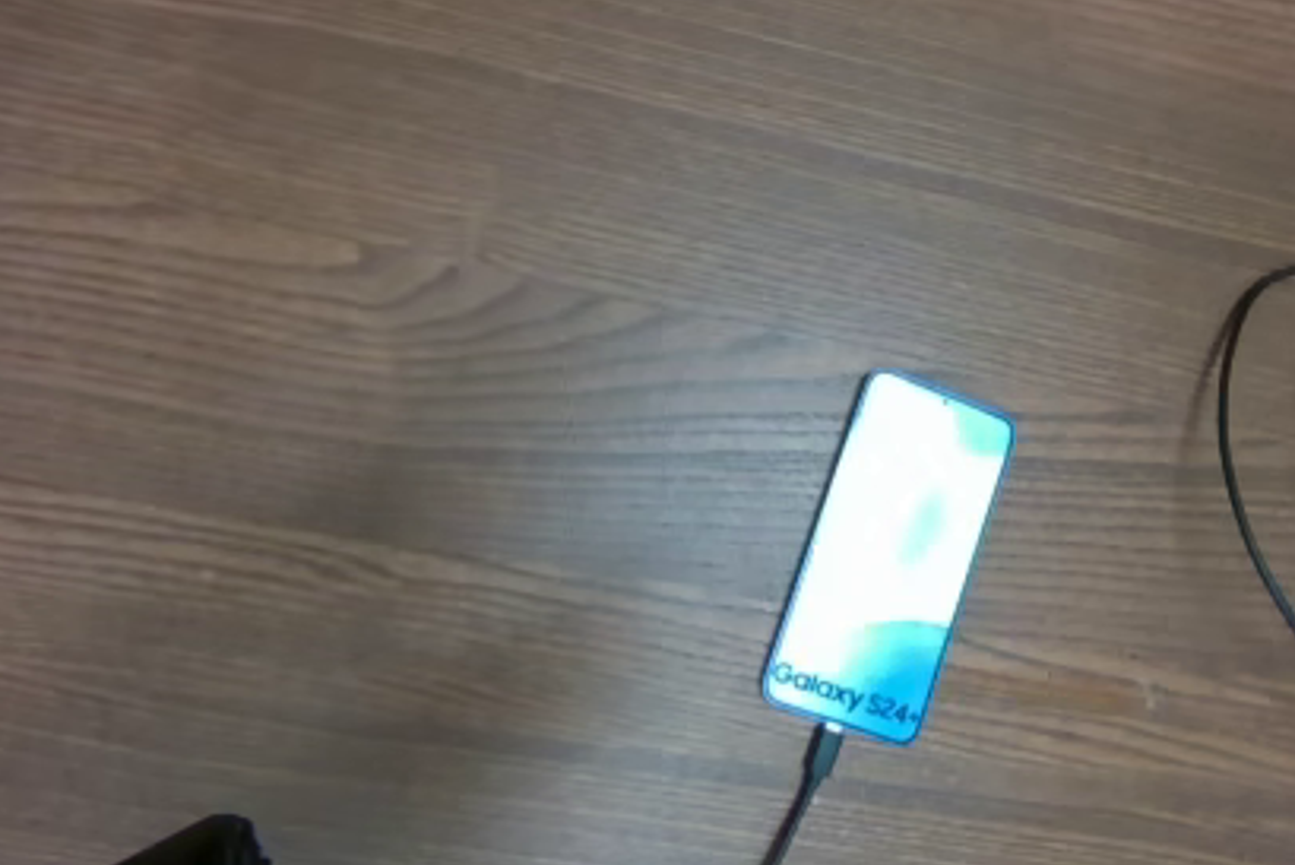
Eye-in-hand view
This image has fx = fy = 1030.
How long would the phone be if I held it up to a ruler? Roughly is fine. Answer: 156 millimeters
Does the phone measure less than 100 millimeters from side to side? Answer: Yes
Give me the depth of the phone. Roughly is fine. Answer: 468 millimeters
